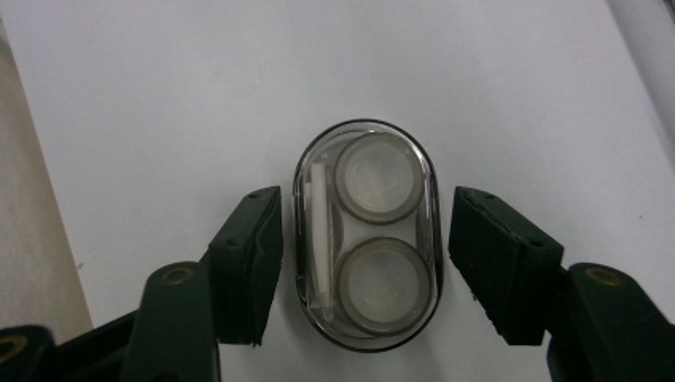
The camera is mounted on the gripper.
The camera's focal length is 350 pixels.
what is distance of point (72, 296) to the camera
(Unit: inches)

4.7 inches.

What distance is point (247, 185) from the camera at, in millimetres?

The depth is 113 millimetres.

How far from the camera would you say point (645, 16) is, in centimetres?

I'd say 12.6 centimetres.

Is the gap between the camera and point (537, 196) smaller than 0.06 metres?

No.

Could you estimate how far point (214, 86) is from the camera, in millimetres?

Somewhere near 116 millimetres.

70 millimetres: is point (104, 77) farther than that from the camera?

Yes.

